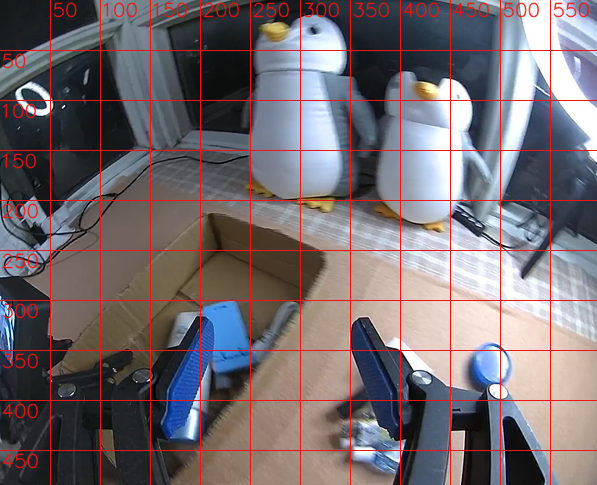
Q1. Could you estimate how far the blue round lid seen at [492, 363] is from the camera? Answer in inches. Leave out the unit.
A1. 8.2

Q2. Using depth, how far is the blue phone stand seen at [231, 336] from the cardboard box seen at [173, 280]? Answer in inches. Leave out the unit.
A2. 4.3

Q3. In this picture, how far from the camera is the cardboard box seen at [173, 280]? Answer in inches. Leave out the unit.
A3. 11.7

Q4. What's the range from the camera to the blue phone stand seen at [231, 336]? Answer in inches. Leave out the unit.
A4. 9.5

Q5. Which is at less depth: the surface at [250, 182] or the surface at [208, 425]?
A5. surface at [208, 425]

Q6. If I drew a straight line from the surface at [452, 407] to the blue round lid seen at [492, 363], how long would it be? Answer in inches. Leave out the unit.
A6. 9.0

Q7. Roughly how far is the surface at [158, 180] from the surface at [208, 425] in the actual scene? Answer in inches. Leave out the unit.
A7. 18.8

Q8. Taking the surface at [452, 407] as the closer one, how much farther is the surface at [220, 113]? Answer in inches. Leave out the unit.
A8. 20.1

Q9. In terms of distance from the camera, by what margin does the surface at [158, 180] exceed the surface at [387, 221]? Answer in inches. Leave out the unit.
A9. 5.2

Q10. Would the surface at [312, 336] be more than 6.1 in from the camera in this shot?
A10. yes

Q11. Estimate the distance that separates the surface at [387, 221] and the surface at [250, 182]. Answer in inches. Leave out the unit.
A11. 9.1

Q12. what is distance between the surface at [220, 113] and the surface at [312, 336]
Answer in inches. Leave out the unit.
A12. 20.8

